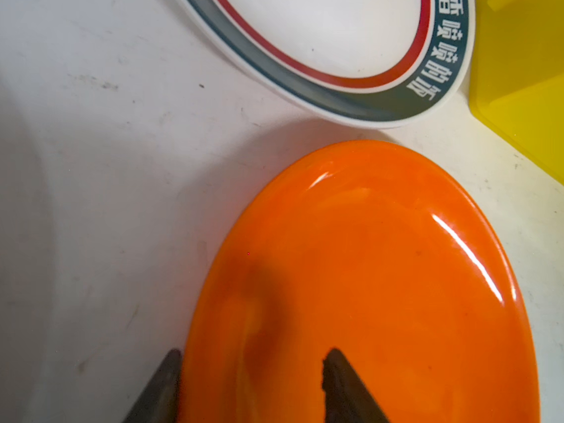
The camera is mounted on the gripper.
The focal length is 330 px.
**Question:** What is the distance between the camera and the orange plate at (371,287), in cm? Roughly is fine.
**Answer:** Roughly 13 cm from the viewpoint.

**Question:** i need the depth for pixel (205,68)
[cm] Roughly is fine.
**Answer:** 11 cm from the camera.

